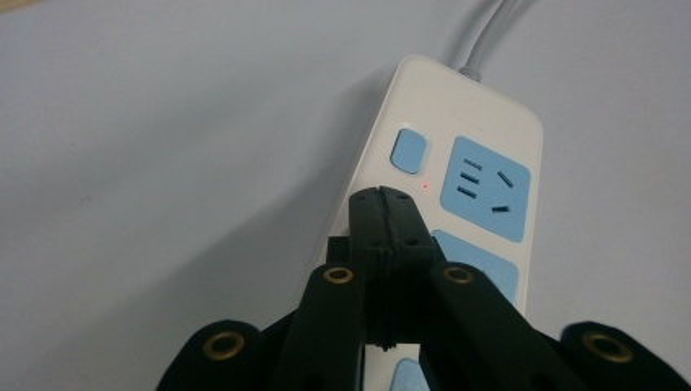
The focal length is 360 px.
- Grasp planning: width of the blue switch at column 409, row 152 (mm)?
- 12 mm.
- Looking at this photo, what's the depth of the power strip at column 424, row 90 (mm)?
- 143 mm.
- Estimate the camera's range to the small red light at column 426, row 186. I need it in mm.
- 125 mm.
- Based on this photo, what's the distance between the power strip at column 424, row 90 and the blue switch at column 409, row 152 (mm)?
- 31 mm.
